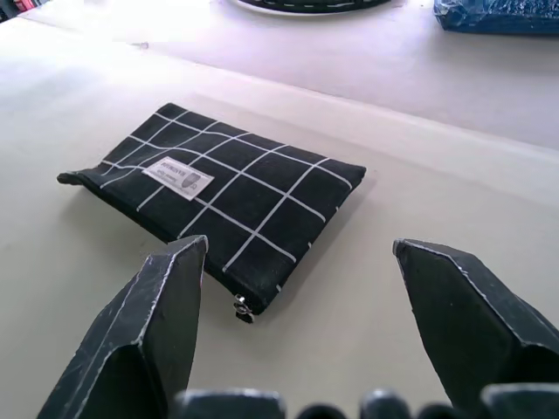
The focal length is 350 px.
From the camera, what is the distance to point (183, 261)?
0.08 meters

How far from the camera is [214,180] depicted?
0.733 feet

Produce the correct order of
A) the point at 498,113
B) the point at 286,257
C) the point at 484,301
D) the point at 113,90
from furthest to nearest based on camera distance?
the point at 113,90 → the point at 498,113 → the point at 286,257 → the point at 484,301

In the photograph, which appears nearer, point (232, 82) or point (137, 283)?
point (137, 283)

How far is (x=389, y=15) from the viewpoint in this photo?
1.293ft

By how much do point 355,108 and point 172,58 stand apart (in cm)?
23.5

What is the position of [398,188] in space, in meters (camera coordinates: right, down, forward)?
(0.079, -0.013, 0.219)

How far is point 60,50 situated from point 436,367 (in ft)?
1.82

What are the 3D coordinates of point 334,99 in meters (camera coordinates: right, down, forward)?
(0.052, -0.096, 0.300)

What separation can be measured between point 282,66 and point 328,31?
0.09 m

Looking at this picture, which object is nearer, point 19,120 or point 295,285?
point 295,285

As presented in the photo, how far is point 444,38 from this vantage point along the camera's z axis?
346 mm

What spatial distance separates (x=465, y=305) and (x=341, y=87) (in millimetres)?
276

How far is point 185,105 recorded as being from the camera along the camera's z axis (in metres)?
0.32

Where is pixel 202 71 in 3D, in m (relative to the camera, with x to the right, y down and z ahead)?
(-0.078, -0.148, 0.369)

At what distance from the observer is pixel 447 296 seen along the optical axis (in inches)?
2.92

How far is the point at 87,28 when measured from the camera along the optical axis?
19.34 inches

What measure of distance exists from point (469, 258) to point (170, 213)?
174 millimetres

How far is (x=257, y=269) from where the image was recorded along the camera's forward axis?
180mm

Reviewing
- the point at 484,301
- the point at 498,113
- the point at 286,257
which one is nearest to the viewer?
the point at 484,301

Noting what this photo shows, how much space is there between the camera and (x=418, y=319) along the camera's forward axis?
0.285 ft

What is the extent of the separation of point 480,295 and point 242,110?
0.27m

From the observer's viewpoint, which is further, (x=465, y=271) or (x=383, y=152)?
(x=383, y=152)
